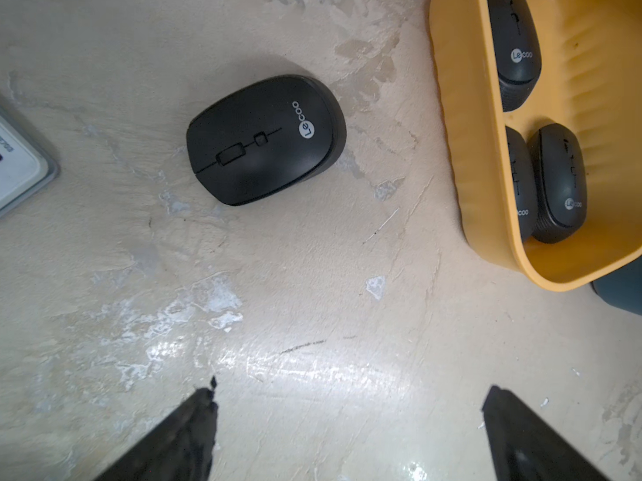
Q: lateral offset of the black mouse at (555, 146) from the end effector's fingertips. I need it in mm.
167 millimeters right
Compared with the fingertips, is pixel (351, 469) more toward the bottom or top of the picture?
bottom
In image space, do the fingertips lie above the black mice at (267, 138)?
no
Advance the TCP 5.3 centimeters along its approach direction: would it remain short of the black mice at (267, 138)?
yes
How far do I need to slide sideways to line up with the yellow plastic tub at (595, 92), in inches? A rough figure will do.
8 inches right
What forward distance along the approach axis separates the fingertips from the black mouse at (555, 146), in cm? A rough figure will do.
19 centimeters
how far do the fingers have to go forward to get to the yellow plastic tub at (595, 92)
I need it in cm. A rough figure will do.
21 centimeters
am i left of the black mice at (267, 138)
no
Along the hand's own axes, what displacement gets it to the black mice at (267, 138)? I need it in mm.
52 millimeters left, then 61 millimeters up, then 110 millimeters forward
